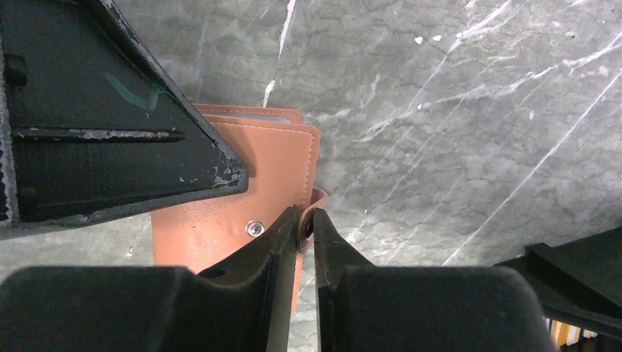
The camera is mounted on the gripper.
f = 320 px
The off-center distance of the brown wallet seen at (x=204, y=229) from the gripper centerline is 0.047 metres to the left.
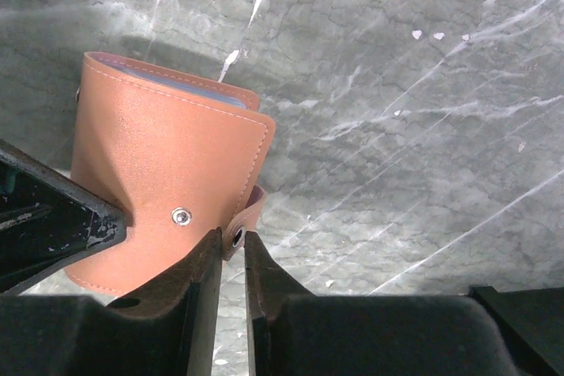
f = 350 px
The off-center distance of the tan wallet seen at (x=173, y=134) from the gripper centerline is 0.022 metres to the left.
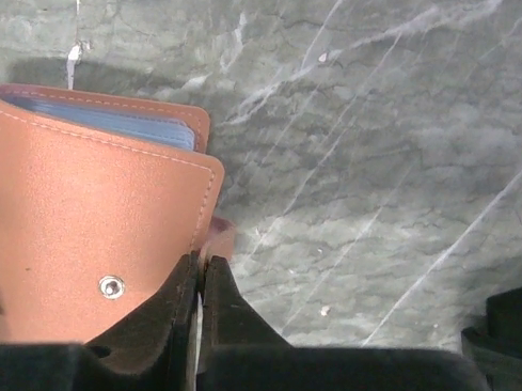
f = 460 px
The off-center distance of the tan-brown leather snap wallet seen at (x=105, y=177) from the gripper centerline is 0.030 metres to the left.
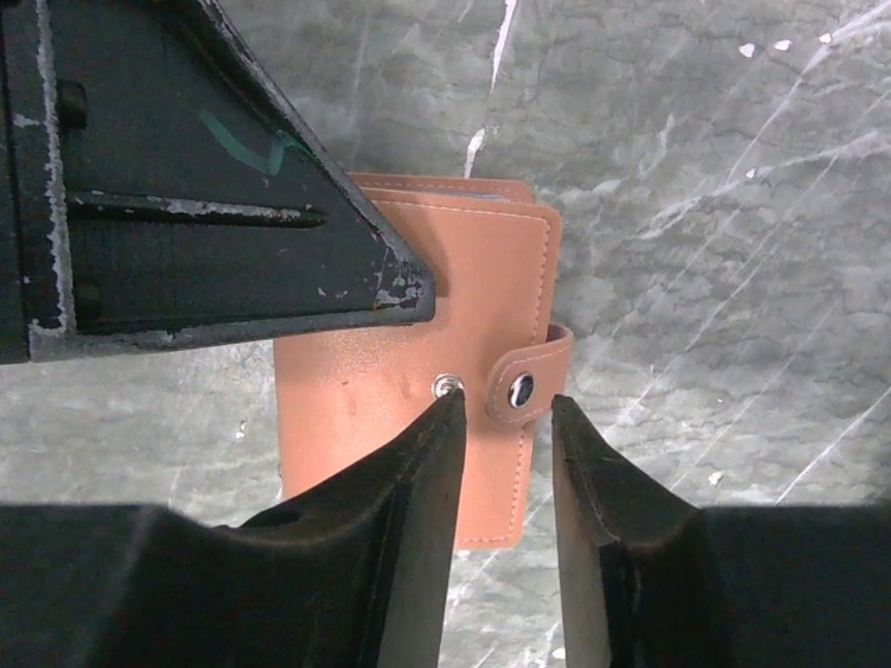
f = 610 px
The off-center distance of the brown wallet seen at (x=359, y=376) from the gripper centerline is 0.040 metres to the left.
